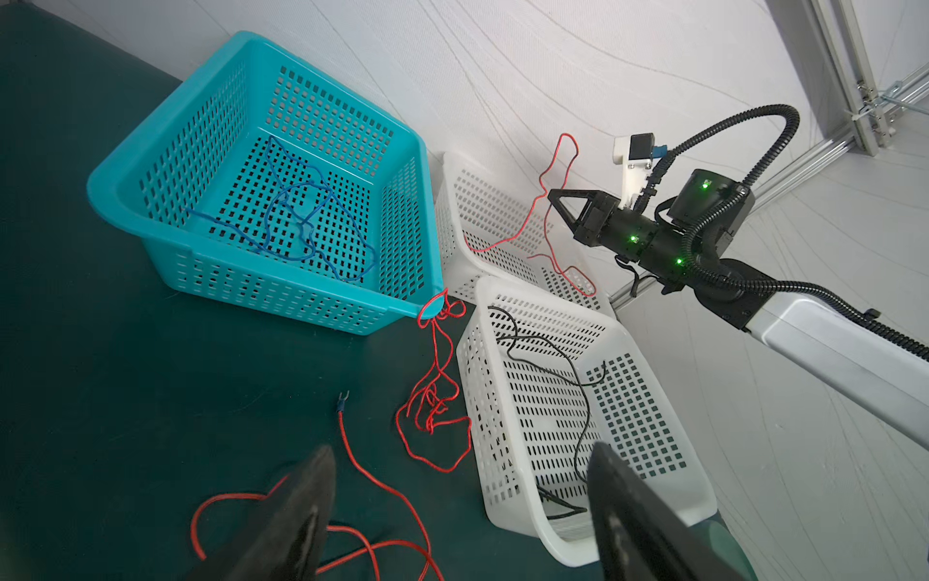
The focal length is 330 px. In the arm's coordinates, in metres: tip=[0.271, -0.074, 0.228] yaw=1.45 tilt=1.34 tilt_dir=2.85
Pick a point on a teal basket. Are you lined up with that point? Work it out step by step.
Teal basket: at (185, 182)
Going straight down, the gripper lands at: (263, 579)
Gap right in the image ≈ -0.180 m
Gap up in the image ≈ 0.249 m
Image right, in the arm's axes = (cos(yaw), sin(yaw)) = (cos(1.45), sin(1.45)) = (0.121, 0.993)
Image up, in the arm's axes = (-sin(yaw), cos(yaw)) = (-0.993, 0.121)
Move = gap right × image right + gap up × image up = -0.180 × (0.121, 0.993) + 0.249 × (-0.993, 0.121) = (-0.269, -0.149) m
New position = tip + move = (0.271, -0.074) + (-0.269, -0.149) = (0.002, -0.223) m
Length of the move = √((-0.269)² + (-0.149)²) = 0.308 m
Lined up (within 0.02 m)? 0.308 ≥ 0.02, so no
